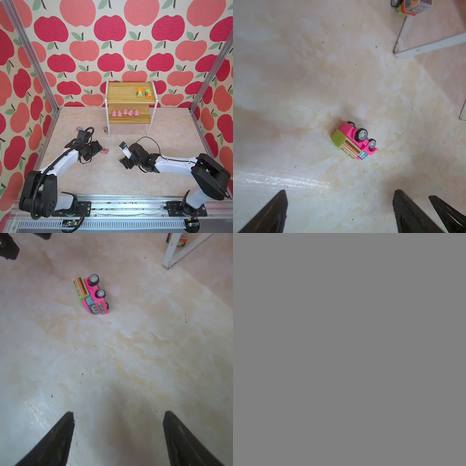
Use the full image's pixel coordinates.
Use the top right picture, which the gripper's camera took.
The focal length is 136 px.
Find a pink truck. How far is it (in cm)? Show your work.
Location: (353, 141)
Edges: (337, 127), (372, 154)
Span in the image = √((372 − 337)² + (154 − 127)²) = 44 px
True span ≈ 5.2 cm
Distance = focal length × true span ÷ span in the image = 136 × 5.2 ÷ 44 = 16.1 cm
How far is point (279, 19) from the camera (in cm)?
11.7
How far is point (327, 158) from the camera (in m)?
0.167
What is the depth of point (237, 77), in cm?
11.0
